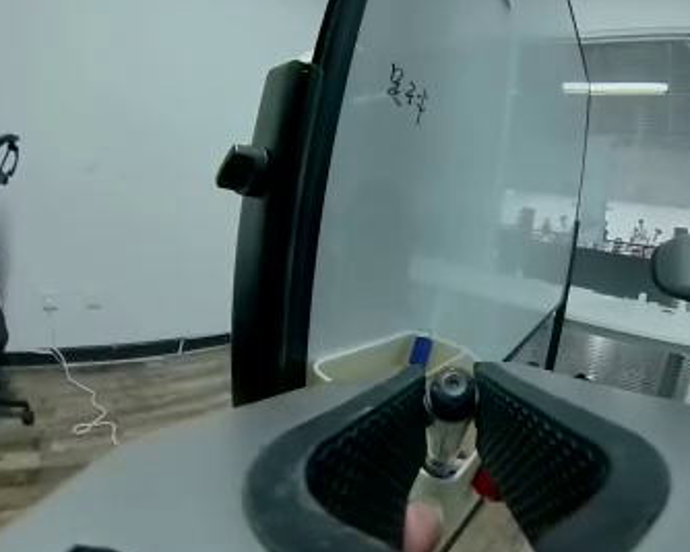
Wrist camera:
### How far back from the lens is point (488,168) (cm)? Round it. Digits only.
32

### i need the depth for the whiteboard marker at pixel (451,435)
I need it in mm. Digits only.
107

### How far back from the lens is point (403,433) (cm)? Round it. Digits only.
10

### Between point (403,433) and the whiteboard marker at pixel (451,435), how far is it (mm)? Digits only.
23

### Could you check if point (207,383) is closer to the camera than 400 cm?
Yes.

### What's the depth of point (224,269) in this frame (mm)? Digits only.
2094

